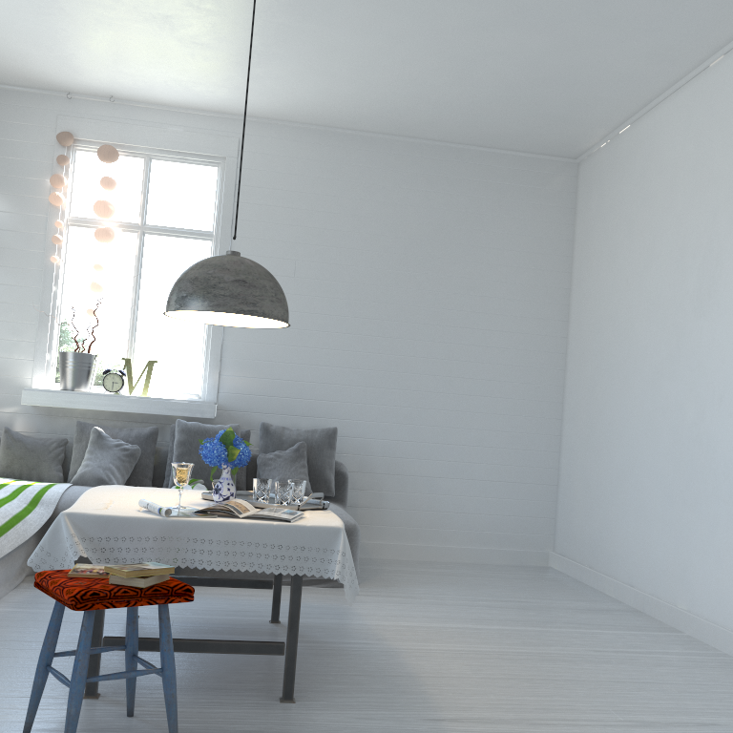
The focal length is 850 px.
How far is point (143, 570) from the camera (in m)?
2.842
